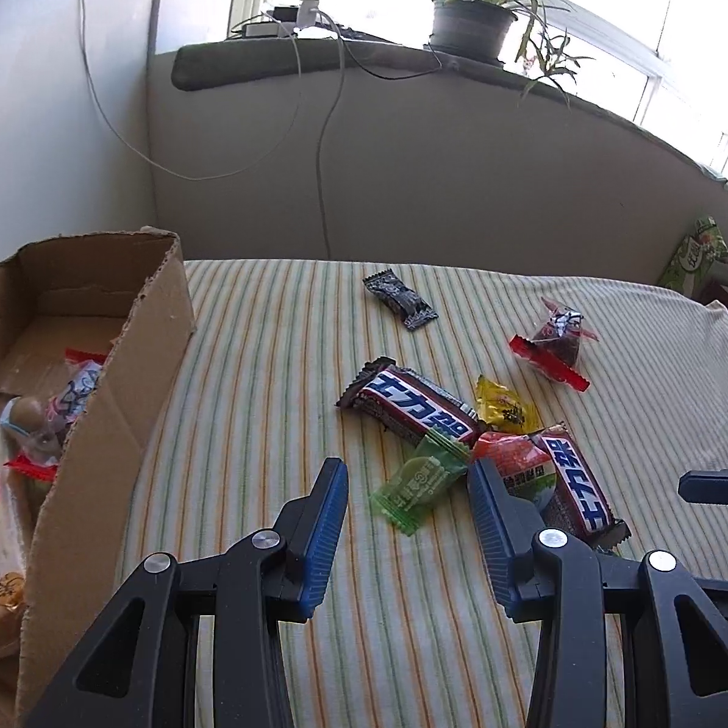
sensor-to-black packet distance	245 millimetres
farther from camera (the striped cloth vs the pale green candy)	the pale green candy
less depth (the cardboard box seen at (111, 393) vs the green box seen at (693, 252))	the cardboard box
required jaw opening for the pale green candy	22 millimetres
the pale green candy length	47 millimetres
